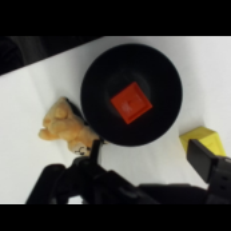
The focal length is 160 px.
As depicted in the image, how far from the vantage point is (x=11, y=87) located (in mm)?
335

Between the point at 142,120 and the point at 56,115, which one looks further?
the point at 142,120

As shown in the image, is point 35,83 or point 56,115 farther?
point 35,83

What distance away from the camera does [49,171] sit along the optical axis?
3.82 inches

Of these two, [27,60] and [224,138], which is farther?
[27,60]

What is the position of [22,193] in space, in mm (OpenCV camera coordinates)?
(-218, 182, 371)

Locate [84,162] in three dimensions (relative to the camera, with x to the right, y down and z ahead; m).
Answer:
(-0.020, 0.031, 0.106)

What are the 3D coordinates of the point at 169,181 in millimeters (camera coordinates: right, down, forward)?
(126, 155, 373)

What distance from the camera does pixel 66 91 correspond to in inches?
13.32

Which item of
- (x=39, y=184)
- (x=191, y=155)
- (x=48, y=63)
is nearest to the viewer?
(x=39, y=184)

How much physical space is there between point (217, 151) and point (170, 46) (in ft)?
0.747

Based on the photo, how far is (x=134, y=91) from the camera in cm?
32.7

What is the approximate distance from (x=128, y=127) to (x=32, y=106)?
20.7 cm

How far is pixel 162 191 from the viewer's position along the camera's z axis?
0.082 m

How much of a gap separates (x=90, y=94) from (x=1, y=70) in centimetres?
103.5

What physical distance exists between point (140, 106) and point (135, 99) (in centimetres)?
1.8

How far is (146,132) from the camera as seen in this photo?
1.031ft

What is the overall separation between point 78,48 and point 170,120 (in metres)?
0.226

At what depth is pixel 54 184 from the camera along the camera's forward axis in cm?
8.5

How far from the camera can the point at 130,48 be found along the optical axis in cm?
27.3

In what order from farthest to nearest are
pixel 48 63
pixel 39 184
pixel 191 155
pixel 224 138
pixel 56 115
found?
pixel 224 138
pixel 48 63
pixel 56 115
pixel 191 155
pixel 39 184

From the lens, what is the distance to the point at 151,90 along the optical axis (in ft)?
1.101

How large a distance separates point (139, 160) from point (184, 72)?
0.214m
